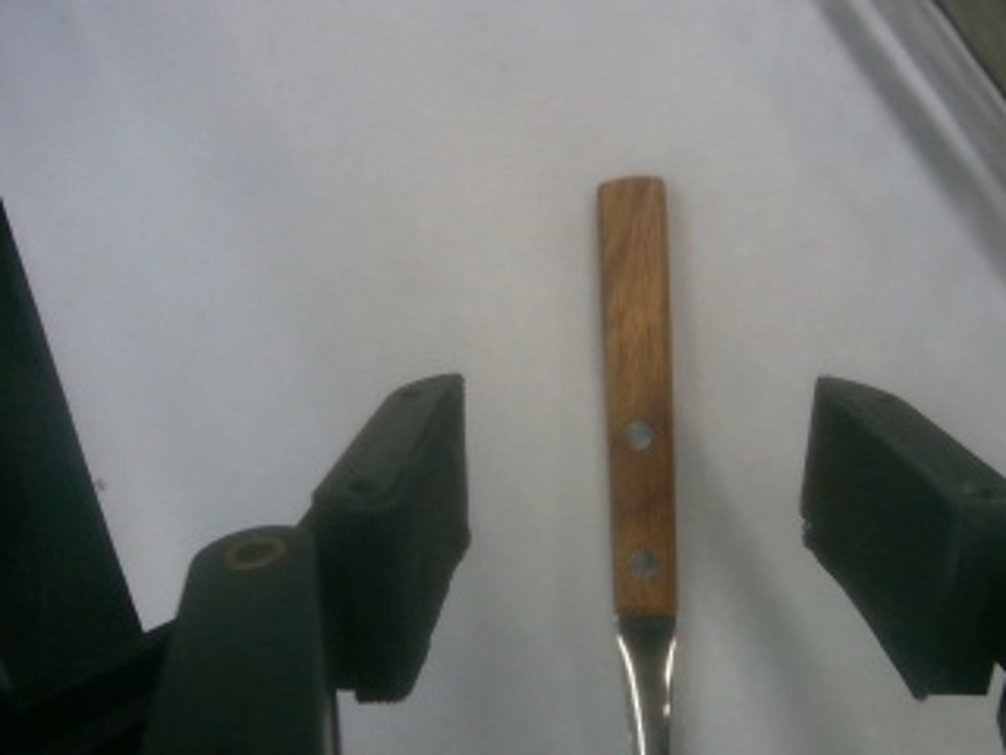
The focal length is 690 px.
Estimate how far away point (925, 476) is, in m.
0.07
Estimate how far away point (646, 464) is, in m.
0.15
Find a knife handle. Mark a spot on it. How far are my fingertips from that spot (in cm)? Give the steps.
Where the fingertips would meet: pixel (628, 418), depth ≈ 11.2 cm
Knife handle: pixel (633, 209), depth ≈ 15.8 cm
Forward = object depth − fingertip depth = 15.8 − 11.2 = 4.6 cm
Right of the fingertips ≈ 0.5 cm
Down from the fingertips ≈ -4.5 cm
Total distance = √(forward² + right² + down²) = √(4.6² + 0.5² + (-4.5)²) = 6.5 cm
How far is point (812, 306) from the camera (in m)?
0.16
